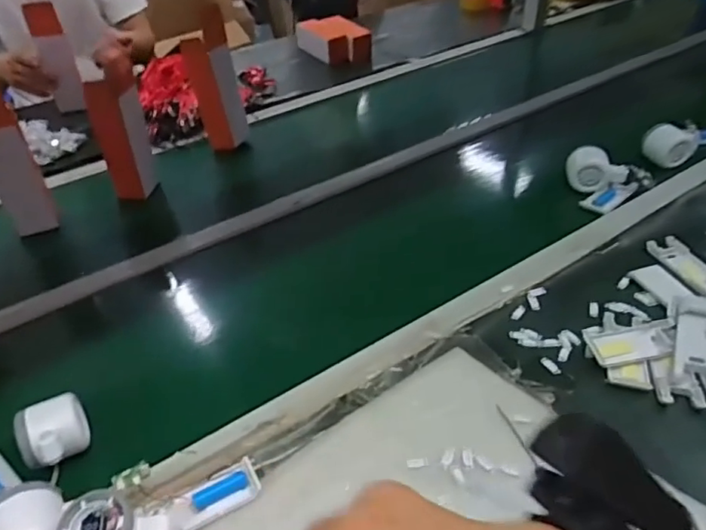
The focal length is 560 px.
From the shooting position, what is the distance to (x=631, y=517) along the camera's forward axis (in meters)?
0.222

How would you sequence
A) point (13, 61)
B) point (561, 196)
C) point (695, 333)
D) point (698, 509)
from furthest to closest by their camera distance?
point (13, 61), point (561, 196), point (695, 333), point (698, 509)

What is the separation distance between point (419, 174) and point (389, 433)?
0.555 m

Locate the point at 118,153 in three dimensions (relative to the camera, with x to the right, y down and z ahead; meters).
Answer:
(-0.377, -0.179, 0.875)

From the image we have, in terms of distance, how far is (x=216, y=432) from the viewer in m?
0.557

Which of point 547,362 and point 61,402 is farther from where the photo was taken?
point 547,362

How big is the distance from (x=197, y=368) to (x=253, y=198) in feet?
1.058

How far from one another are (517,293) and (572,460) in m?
0.487

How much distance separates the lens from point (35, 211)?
2.778ft

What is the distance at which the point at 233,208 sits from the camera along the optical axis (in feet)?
3.223

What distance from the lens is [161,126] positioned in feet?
3.607

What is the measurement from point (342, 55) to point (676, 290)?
0.973m

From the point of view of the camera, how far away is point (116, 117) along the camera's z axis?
0.847 meters

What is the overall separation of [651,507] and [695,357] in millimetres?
431

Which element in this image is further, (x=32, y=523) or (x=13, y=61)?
(x=13, y=61)

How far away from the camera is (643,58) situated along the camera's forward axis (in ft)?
4.217

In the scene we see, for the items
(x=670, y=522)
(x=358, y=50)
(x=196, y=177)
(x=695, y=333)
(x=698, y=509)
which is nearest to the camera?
(x=670, y=522)

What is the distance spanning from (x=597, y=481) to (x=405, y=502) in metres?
0.076

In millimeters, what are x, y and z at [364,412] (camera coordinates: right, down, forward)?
(11, 148, 560)

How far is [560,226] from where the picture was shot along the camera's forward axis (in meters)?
0.822

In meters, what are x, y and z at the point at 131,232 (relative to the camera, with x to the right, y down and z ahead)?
(-0.379, -0.056, 0.930)

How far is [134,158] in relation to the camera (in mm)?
898

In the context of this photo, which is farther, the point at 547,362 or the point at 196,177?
the point at 196,177
